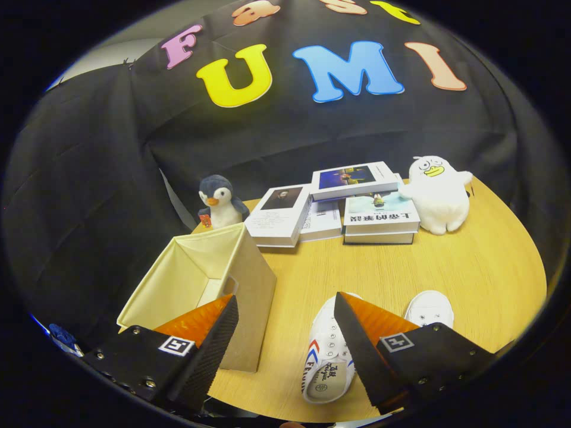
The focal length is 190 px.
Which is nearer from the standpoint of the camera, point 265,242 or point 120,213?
point 265,242

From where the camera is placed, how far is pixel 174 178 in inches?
38.03

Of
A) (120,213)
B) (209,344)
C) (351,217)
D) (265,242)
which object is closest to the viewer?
(209,344)

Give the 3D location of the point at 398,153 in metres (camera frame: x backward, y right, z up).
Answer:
(-0.628, 0.431, 0.273)

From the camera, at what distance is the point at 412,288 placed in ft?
0.907

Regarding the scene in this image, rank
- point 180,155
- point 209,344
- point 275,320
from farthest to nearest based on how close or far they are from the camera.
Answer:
point 180,155, point 275,320, point 209,344

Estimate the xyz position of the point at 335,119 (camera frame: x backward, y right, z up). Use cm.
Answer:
(-63.0, 18.5, 40.3)

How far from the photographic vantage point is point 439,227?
341 mm

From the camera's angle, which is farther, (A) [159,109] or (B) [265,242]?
(A) [159,109]

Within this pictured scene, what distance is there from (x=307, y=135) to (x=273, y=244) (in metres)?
0.506

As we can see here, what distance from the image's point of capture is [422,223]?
1.233 feet

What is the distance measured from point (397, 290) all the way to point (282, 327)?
0.225 metres

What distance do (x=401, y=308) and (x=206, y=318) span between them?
1.025ft

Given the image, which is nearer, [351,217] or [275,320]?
[275,320]

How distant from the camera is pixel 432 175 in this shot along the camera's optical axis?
1.099ft

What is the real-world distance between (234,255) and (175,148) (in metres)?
0.890

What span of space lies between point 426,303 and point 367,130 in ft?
2.169

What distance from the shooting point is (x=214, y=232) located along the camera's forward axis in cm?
34.7

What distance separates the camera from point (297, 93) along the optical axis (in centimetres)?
59.6

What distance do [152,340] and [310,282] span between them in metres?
0.352

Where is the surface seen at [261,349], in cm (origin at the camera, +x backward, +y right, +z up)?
(-26.6, -4.3, -27.8)

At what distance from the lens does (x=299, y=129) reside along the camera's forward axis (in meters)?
0.690

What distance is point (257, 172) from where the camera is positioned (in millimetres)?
846
